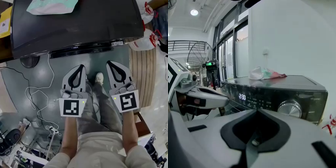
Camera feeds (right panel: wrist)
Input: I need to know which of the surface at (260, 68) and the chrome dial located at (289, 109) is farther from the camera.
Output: It would be the surface at (260, 68).
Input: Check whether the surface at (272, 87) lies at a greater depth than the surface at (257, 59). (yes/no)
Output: No.
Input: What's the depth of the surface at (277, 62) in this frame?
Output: It's roughly 96 centimetres from the lens.
